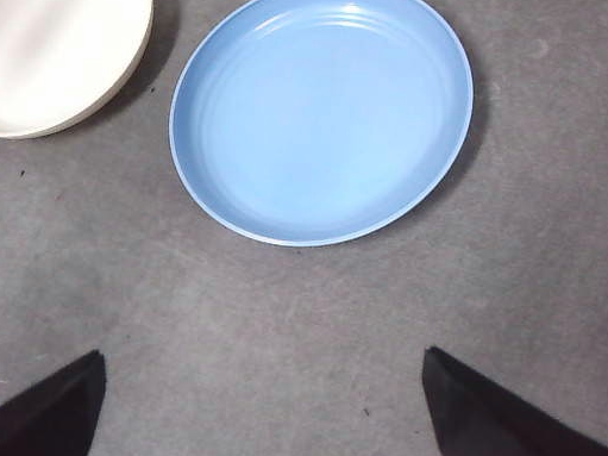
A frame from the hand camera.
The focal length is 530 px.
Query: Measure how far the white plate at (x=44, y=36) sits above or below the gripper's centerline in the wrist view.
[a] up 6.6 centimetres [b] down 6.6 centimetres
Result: a
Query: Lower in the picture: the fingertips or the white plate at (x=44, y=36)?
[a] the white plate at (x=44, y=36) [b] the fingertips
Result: b
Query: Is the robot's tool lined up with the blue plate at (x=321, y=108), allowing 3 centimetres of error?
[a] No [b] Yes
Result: a
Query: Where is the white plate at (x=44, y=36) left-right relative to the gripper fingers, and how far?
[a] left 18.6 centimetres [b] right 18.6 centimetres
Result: a
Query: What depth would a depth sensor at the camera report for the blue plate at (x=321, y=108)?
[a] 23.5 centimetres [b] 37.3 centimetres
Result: b
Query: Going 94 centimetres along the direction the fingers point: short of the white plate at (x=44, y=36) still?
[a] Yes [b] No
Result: b
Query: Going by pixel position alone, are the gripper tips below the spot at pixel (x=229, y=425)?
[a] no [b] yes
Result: a
